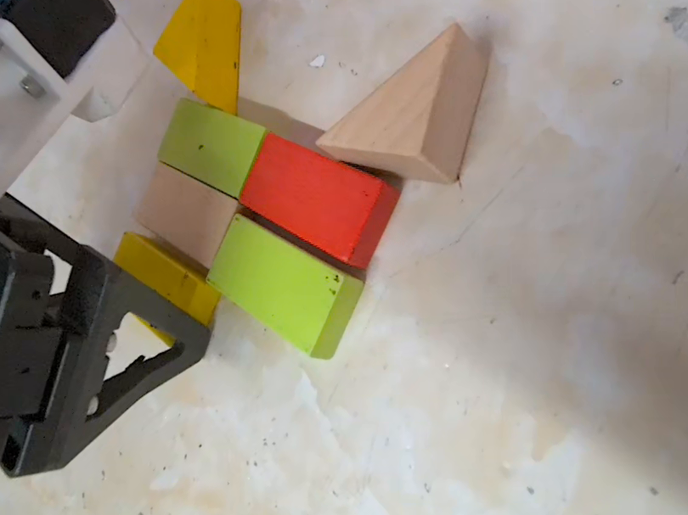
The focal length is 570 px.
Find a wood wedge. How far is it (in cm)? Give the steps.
Location: (414, 113)
Opposite edges: (386, 79), (460, 165)
Size in the image = sqrt((460 - 386)^2 + (165 - 79)^2) = 113 px
Real size: about 3.6 cm
Depth = focal length * real size / size in the image = 570 * 3.6 / 113 = 18.2 cm
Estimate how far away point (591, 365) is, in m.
0.159
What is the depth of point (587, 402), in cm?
15.8
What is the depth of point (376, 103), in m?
0.185
